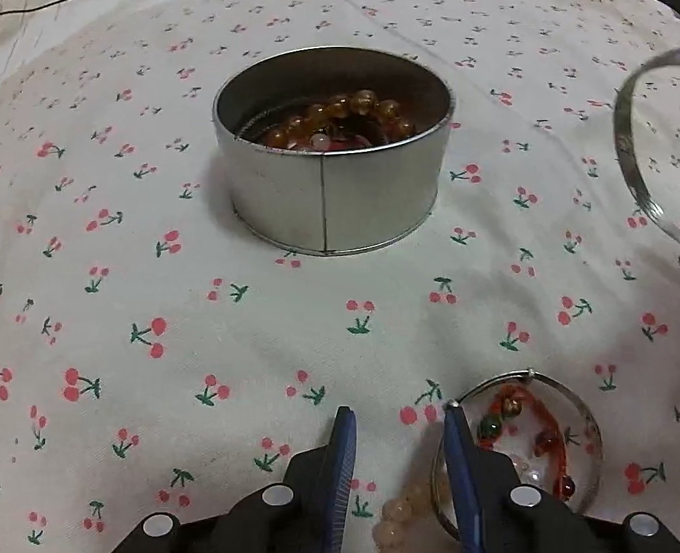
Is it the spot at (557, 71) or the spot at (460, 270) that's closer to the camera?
The spot at (460, 270).
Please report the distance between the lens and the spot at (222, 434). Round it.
12 centimetres.
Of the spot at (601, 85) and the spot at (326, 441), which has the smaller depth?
The spot at (326, 441).
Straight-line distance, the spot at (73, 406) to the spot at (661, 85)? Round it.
45 centimetres.
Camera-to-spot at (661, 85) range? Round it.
23 centimetres.
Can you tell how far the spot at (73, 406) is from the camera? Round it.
12 centimetres.
